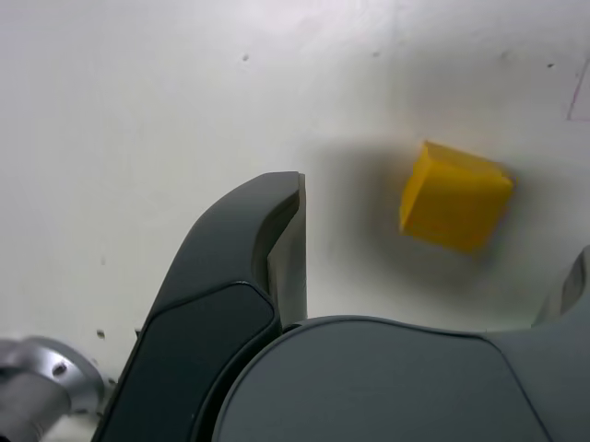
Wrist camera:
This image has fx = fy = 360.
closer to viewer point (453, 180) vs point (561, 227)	point (453, 180)
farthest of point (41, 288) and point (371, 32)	point (41, 288)
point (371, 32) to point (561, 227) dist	6 inches
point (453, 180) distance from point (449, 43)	3 inches
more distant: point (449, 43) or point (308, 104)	point (308, 104)
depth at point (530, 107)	7 inches
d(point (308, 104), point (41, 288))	12 inches
